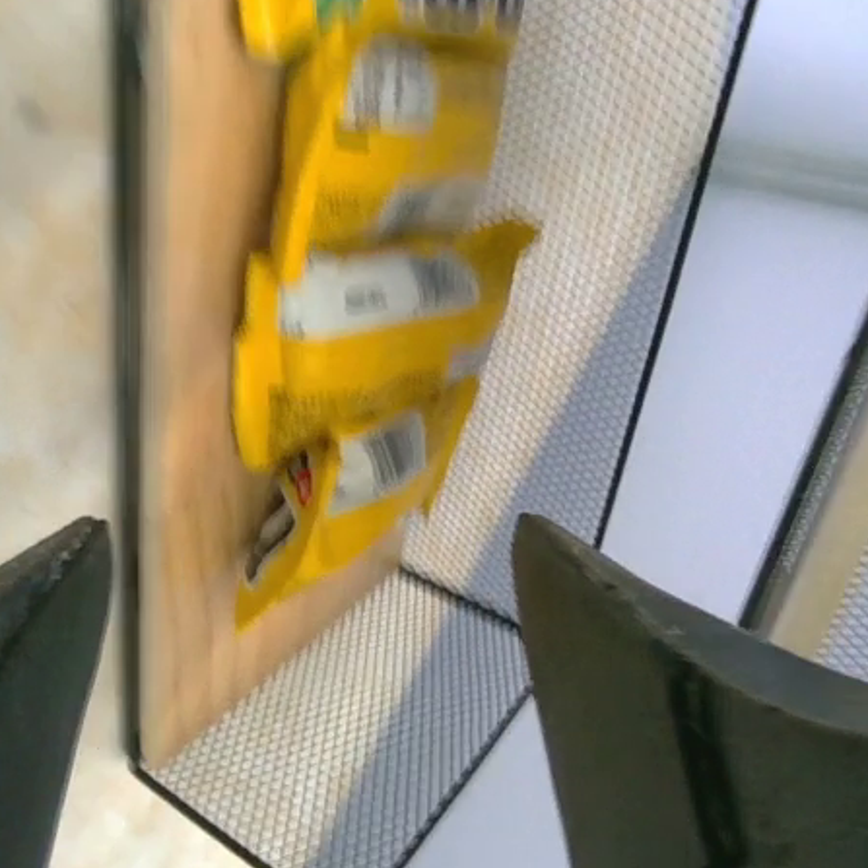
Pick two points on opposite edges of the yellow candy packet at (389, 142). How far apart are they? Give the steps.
Real span ≈ 5.4 cm
Opposite edges: (379, 241), (401, 38)
Span in the image = √((401 − 379)² + (241 − 38)²) = 204 px
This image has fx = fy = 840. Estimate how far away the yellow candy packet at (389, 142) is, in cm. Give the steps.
Distance = focal length × real span / span in the image = 840 × 5.4 / 204 = 22.2 cm
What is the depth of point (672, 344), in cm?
65.6
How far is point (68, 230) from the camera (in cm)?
19.4
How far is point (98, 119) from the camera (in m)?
0.190
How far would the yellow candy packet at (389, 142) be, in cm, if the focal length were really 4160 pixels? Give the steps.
Distance = focal length × real span / span in the image = 4160 × 5.4 / 204 = 110.1 cm
